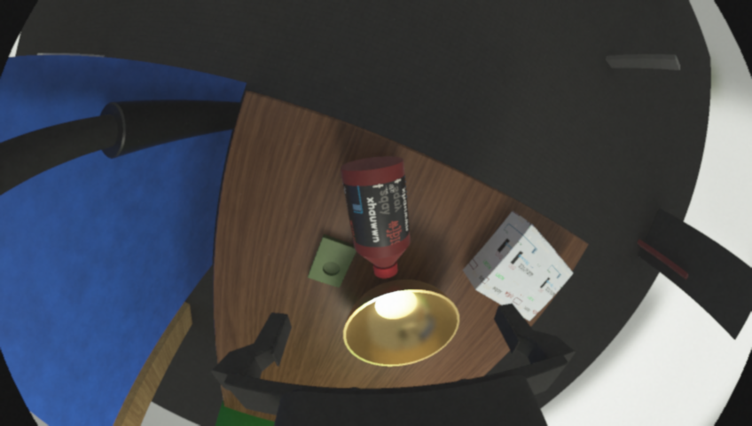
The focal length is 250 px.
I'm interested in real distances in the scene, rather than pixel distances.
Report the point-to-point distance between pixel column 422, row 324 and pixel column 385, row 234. 215 mm
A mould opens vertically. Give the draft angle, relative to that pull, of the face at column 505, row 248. 1°
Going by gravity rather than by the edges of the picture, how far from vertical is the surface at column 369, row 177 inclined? 80°
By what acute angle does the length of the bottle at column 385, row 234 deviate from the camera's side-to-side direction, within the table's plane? 83°
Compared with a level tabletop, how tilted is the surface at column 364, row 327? 51°
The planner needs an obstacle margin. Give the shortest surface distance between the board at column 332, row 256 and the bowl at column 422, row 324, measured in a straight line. 34 mm
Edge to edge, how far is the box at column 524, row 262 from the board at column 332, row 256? 169 mm
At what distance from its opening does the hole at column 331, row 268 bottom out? 6 mm
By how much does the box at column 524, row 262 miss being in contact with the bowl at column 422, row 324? 37 mm
